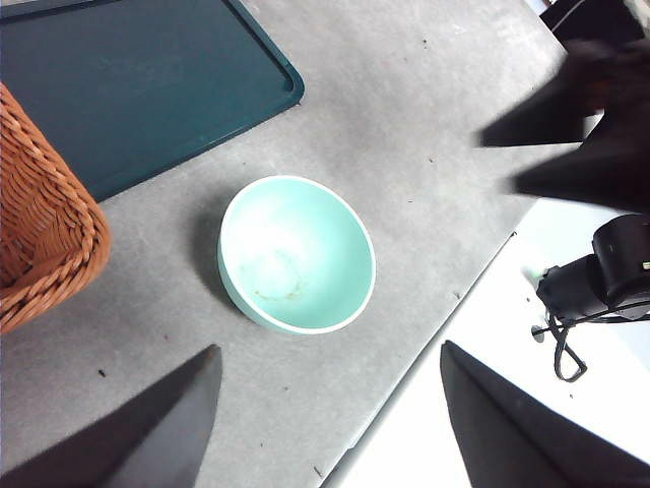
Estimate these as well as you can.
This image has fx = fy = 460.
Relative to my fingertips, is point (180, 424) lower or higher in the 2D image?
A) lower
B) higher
A) lower

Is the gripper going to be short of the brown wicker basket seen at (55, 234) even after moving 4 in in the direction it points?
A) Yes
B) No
A) Yes

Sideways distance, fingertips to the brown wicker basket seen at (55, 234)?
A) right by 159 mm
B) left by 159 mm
B) left by 159 mm

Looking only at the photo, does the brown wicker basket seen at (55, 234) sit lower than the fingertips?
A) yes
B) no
B) no

